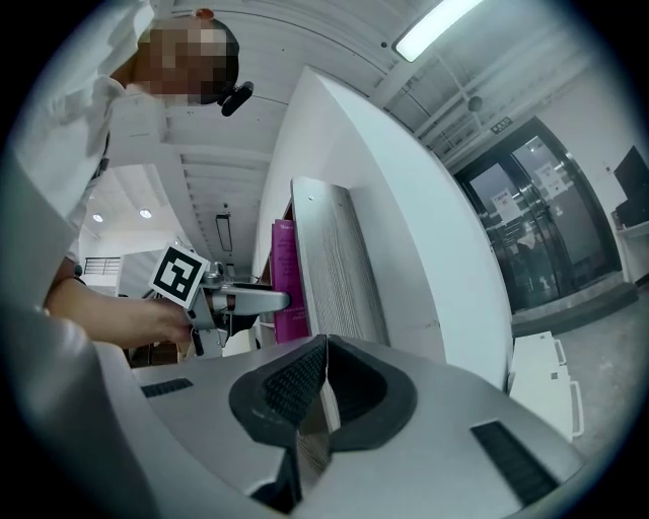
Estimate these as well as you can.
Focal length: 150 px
camera to the book seen at (286, 284) distance pls around 227mm
Range to the point at (331, 270)? around 221mm
Checking: how far is the point at (422, 284) from my camera right now? around 186mm
Need depth of the point at (267, 201) from the camera. around 1511mm
Give me the range from the camera to the point at (439, 153). around 1716mm
